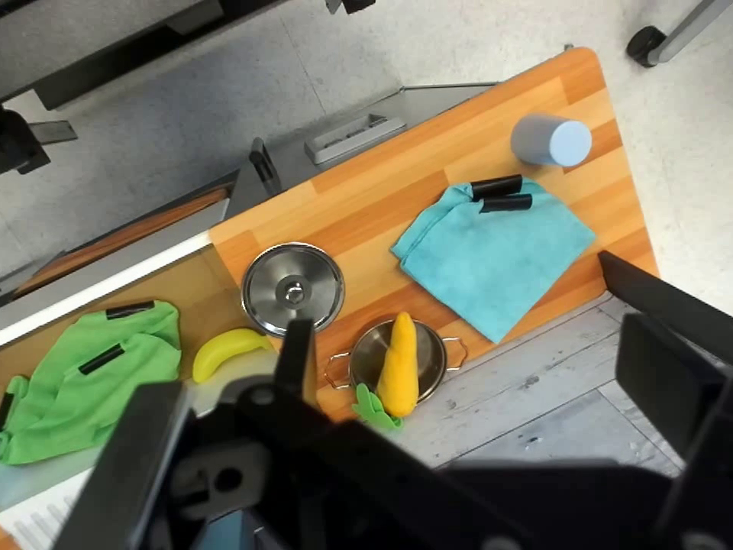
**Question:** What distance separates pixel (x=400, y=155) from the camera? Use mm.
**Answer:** 543 millimeters

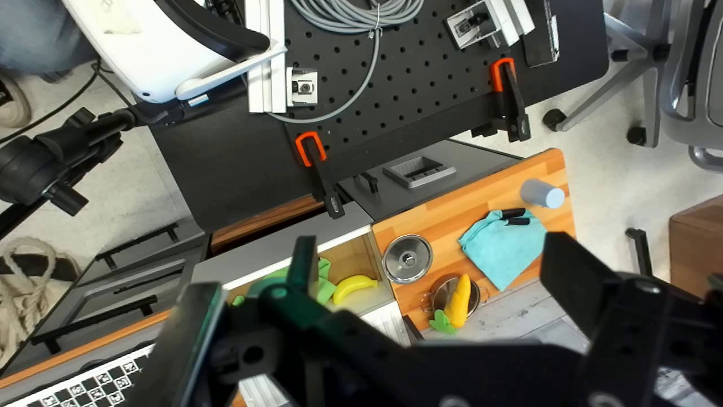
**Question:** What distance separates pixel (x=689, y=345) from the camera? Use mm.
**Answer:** 112 millimeters

